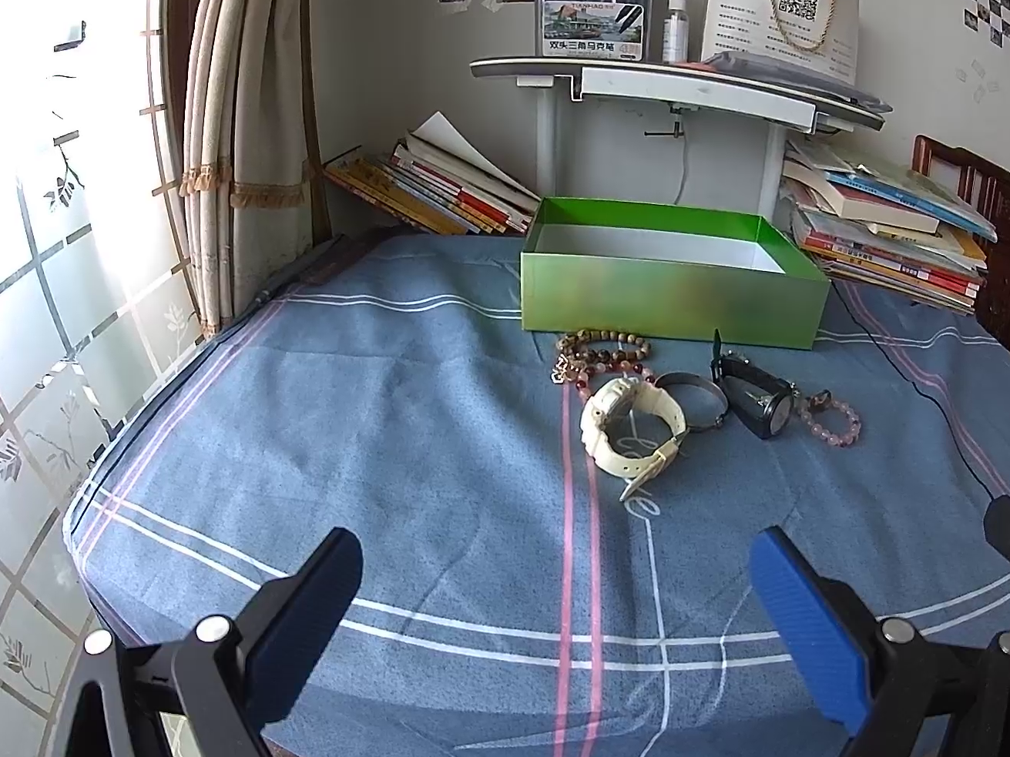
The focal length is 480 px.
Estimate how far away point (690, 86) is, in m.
0.38
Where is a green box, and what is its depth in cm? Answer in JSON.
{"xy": [649, 269], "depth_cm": 37.2}
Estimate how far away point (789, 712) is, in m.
0.16
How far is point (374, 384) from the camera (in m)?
0.35
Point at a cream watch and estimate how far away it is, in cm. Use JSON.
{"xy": [615, 398], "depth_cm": 27.9}
